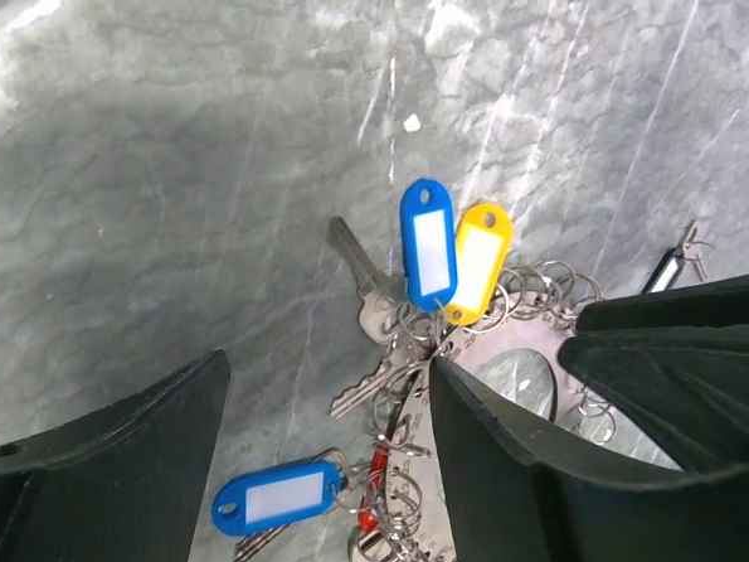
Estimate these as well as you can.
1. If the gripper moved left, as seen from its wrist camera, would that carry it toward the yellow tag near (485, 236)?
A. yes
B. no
B. no
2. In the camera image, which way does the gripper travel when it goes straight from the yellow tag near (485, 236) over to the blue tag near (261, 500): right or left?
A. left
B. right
A. left
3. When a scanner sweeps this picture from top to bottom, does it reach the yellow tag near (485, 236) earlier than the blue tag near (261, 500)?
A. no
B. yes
B. yes
